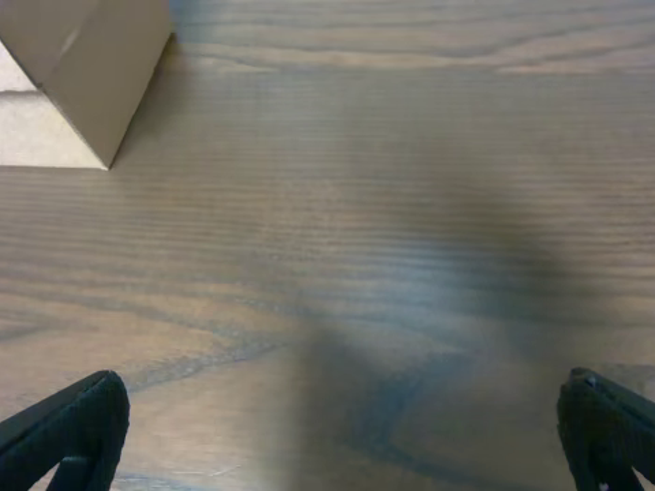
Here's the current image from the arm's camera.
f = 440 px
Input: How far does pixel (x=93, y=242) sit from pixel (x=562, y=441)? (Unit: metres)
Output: It comes to 0.225 metres.
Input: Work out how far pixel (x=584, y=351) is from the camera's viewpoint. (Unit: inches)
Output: It's about 7.2 inches away.
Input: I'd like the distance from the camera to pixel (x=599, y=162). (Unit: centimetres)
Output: Roughly 22.9 centimetres from the viewpoint.
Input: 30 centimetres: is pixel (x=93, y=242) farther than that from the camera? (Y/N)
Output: N
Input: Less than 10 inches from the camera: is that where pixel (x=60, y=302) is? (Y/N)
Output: Y
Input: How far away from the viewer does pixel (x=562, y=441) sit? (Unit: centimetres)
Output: The depth is 9.4 centimetres.
